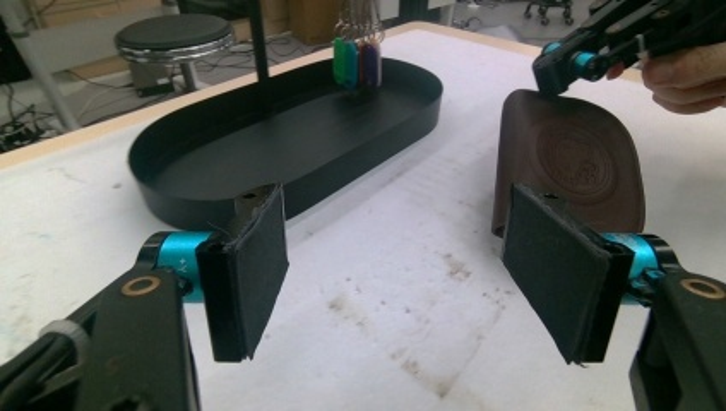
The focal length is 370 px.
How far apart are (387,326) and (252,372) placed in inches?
2.77

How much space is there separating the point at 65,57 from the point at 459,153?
66.75 inches

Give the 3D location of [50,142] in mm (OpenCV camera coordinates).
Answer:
(-288, -58, 339)

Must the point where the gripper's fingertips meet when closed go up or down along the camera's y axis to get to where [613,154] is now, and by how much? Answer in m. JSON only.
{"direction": "up", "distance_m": 0.041}

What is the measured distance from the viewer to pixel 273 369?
178 mm

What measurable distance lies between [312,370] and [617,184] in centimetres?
21.8

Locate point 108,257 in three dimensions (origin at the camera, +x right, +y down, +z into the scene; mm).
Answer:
(-159, 33, 231)

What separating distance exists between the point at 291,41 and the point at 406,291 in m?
2.71

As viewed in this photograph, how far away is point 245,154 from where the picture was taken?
319 millimetres

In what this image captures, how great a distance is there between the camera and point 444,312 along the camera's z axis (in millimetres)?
202

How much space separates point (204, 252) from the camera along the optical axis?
0.07m

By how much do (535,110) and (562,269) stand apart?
0.705ft

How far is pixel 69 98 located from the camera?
1871 millimetres

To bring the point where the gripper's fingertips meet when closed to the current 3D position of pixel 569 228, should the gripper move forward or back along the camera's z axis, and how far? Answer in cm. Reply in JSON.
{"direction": "back", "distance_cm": 3.4}

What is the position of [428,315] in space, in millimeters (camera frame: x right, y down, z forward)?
(35, 60, 200)

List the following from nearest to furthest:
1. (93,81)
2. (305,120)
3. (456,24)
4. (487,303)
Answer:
(487,303) → (305,120) → (93,81) → (456,24)

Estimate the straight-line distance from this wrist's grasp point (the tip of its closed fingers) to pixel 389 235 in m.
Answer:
0.14

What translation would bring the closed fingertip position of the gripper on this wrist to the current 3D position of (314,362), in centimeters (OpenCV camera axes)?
(-3.3, 6.9, 6.7)

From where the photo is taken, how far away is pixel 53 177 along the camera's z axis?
29.6 cm

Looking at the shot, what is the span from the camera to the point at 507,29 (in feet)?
6.27

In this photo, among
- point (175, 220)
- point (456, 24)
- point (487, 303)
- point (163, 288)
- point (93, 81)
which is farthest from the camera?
point (456, 24)

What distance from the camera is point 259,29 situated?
32.6 centimetres

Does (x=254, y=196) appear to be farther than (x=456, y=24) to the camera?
No

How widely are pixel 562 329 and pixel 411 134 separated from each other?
10.29 inches

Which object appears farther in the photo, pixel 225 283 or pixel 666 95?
pixel 666 95

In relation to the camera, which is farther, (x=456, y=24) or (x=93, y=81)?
(x=456, y=24)

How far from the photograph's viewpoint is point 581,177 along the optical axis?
0.24 meters
